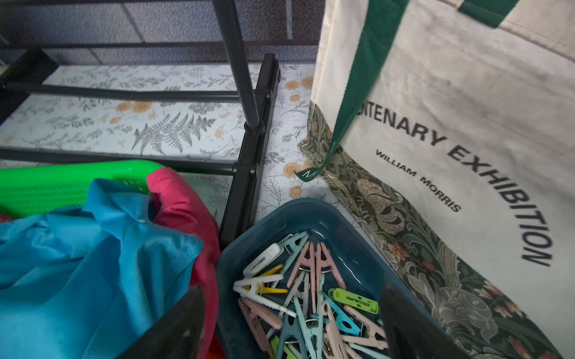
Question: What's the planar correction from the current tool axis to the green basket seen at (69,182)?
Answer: 0.27 m left and 0.02 m down.

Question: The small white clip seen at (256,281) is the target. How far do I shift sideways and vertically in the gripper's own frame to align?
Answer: 0.04 m left and 0.12 m down.

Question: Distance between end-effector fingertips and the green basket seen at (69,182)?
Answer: 0.31 m.

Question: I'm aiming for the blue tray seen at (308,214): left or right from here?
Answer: Right.

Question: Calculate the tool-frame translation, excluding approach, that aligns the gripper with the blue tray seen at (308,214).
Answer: 0.02 m right and 0.06 m down.

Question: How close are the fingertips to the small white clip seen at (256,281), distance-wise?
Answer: 0.16 m.

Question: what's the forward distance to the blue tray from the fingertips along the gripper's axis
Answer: 0.15 m.

